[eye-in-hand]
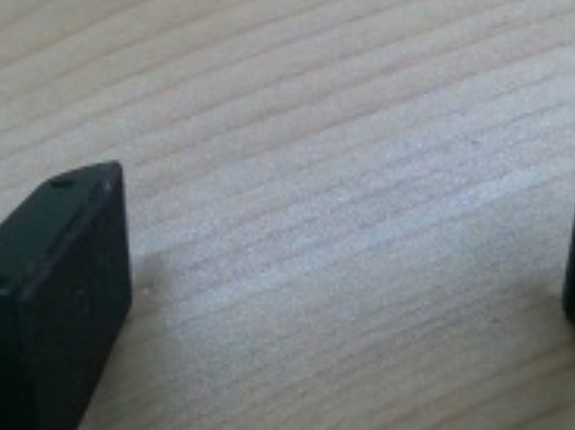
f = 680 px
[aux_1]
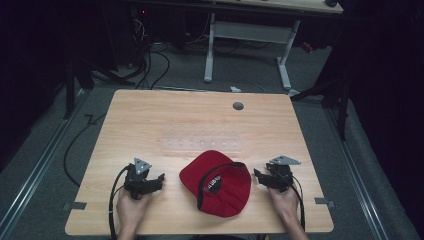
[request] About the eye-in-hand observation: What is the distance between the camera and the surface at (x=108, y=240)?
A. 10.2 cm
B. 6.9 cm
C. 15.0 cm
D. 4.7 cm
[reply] A. 10.2 cm
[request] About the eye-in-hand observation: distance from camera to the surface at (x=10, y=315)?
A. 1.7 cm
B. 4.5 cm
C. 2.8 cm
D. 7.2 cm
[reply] D. 7.2 cm
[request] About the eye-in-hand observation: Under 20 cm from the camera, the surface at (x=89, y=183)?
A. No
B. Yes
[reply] B. Yes
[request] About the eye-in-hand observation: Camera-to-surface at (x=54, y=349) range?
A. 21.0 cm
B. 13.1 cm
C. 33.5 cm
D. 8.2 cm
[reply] D. 8.2 cm
